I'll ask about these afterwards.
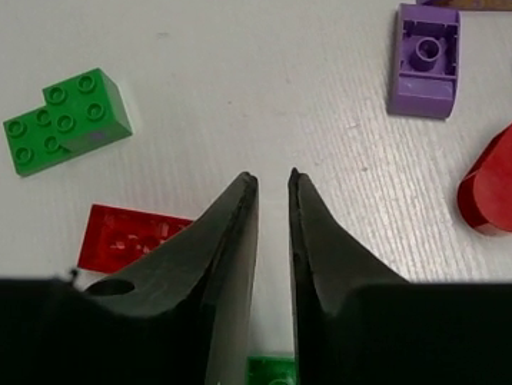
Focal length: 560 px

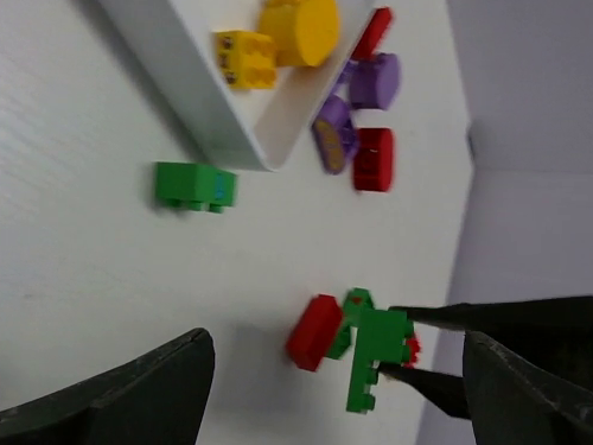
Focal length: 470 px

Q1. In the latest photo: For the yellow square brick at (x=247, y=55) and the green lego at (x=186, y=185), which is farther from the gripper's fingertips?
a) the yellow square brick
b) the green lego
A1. a)

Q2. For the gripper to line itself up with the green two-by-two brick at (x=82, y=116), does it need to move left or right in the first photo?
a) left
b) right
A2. a)

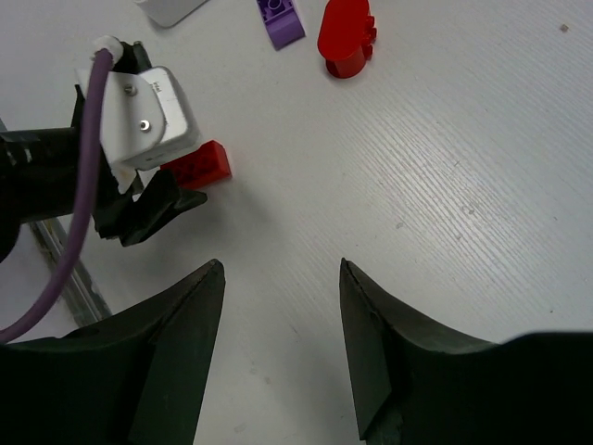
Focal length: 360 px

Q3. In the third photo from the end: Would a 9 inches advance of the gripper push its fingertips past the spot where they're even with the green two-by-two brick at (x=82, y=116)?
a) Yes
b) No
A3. a)

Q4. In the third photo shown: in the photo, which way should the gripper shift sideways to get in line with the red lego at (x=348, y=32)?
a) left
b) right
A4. b)

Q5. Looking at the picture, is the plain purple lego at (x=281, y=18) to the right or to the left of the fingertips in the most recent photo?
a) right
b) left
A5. b)

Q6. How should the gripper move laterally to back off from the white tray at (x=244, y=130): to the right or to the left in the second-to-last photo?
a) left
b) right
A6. b)

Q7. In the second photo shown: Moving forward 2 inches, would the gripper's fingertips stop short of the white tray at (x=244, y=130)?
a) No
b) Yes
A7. b)

